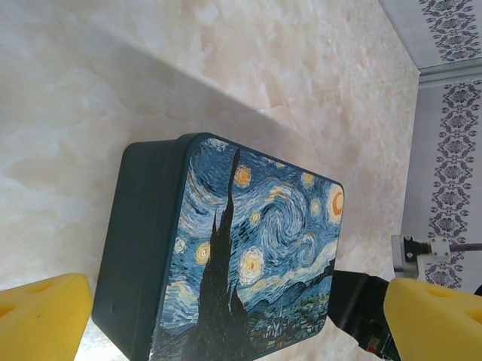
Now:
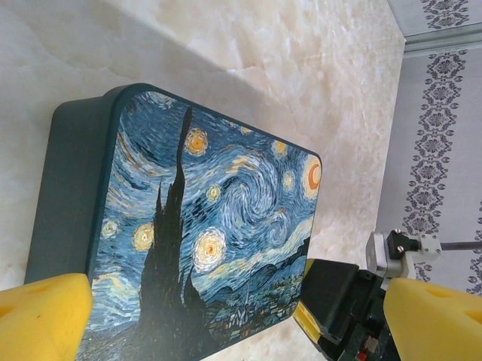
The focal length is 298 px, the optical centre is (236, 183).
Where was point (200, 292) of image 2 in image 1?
[243, 303]
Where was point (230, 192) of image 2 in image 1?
[268, 217]
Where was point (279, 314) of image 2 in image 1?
[308, 330]
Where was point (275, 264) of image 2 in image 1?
[304, 282]
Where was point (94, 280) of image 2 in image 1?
[168, 286]
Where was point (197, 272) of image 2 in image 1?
[241, 285]
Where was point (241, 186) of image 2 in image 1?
[276, 212]
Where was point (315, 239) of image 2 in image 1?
[339, 263]
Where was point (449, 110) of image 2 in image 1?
[468, 137]
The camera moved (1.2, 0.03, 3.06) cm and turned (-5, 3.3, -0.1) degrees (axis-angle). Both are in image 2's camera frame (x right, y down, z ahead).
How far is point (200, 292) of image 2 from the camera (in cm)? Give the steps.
In image 1: (243, 303)
Lens distortion: small
Without the rotation = (243, 303) rotated by (5, -3.3, 0.1) degrees = (226, 274)
Shift in x = 226 - 200 = 26 px
Pixels from centre = 226 - 236 = -10 px
Depth = (focal length * move right - pixels from centre * move ahead) / shift = (298 * 1.2 - (-10) * 3.06) / 26 = (357.6 - (-30.6)) / 26 = 388.2 / 26 = 14.9 cm
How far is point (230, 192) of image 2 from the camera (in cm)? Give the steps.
In image 1: (268, 217)
Lens distortion: small
Without the rotation = (268, 217) rotated by (5, -3.3, 0.1) degrees = (251, 191)
Shift in x = 251 - 230 = 21 px
Pixels from centre = 251 - 236 = 15 px
Depth = (focal length * move right - pixels from centre * move ahead) / shift = (298 * 1.2 - 15 * 3.06) / 21 = (357.6 - 45.9) / 21 = 311.7 / 21 = 14.8 cm
